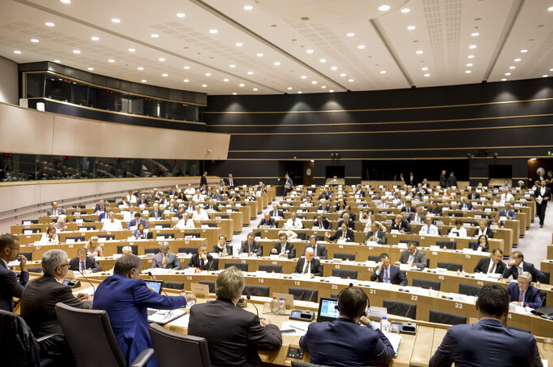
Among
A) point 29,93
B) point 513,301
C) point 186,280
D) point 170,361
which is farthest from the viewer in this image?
point 29,93

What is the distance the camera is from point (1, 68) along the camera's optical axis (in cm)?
1626

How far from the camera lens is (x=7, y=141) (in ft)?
48.8

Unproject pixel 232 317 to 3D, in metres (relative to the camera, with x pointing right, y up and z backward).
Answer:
(-0.28, -0.86, -2.73)

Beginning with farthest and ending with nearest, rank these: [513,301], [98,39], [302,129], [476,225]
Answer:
[302,129] > [98,39] > [476,225] > [513,301]

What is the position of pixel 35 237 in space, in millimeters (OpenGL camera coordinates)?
(-6178, -1394, -10982)

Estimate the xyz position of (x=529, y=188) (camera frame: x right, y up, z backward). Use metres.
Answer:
(12.52, -0.26, -20.69)

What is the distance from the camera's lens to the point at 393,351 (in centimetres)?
293

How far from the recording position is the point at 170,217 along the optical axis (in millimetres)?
14117

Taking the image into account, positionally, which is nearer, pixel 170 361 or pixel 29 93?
pixel 170 361

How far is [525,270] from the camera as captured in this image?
6986 mm

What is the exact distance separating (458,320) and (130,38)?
42.8 feet

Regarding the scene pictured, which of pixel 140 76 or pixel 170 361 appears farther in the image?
pixel 140 76

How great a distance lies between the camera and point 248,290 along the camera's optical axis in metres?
5.50

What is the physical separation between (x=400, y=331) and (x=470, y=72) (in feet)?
59.8

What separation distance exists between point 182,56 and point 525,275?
1416 cm

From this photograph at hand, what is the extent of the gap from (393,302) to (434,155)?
18.8 m

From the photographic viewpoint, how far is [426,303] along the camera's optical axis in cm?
602

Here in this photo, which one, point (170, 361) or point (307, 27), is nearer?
point (170, 361)

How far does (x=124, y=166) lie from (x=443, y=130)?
16.5 metres

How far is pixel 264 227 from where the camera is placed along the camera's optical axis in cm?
1238

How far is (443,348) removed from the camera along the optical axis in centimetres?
269

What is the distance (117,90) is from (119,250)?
13.1m
